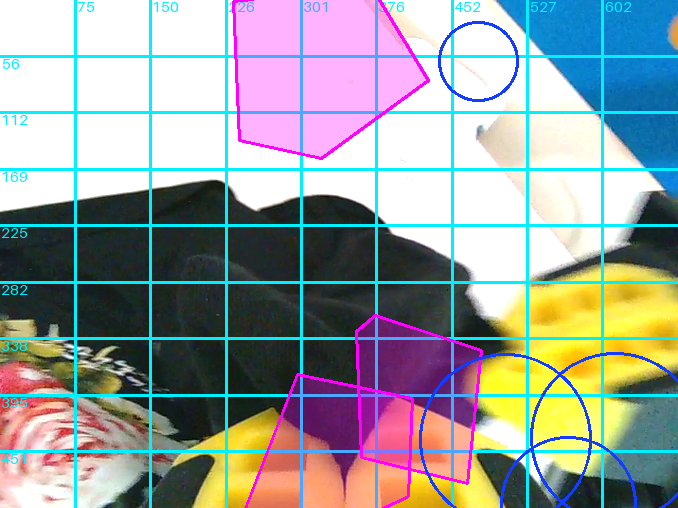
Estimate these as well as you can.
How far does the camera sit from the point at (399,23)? about 26.9 inches
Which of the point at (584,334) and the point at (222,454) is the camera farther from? the point at (584,334)
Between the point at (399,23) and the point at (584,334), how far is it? about 27.4 inches
